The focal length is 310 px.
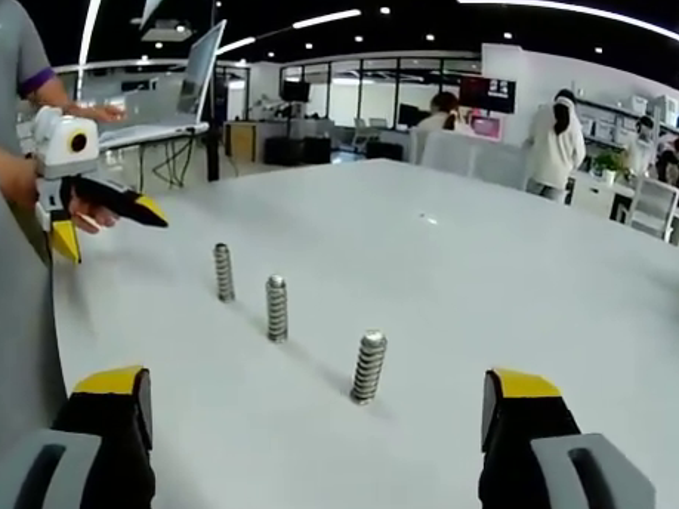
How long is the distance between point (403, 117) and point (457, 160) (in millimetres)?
4315

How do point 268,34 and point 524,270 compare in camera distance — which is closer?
point 524,270

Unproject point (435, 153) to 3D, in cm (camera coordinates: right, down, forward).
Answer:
(40.4, -41.1, 120.9)

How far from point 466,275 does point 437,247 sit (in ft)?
0.294

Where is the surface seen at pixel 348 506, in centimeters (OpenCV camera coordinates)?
(0.9, 13.7, 13.0)

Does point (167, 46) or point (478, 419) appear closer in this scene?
point (478, 419)

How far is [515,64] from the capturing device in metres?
3.598

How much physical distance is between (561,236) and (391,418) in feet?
2.135

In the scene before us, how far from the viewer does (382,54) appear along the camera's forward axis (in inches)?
193.85

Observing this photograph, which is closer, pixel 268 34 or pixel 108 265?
pixel 108 265

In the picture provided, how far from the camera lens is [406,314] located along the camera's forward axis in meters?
0.308

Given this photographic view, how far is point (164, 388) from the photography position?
0.188 metres

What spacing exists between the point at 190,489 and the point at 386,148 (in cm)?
508.9

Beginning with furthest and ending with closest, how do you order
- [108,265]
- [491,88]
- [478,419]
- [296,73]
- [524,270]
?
[296,73] > [491,88] > [524,270] > [108,265] > [478,419]

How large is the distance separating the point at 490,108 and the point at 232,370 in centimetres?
400.8

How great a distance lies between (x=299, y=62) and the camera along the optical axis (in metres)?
5.117

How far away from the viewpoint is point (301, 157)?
5008 millimetres

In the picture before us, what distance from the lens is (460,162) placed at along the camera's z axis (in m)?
1.147

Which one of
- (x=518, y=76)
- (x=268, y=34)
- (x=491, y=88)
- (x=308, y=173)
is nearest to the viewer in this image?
(x=308, y=173)

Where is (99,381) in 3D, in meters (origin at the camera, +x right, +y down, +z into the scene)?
(-0.063, 0.036, 0.061)

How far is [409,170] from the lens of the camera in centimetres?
115.3

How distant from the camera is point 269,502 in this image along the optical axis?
128mm

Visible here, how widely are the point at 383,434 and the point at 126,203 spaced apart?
0.339 m
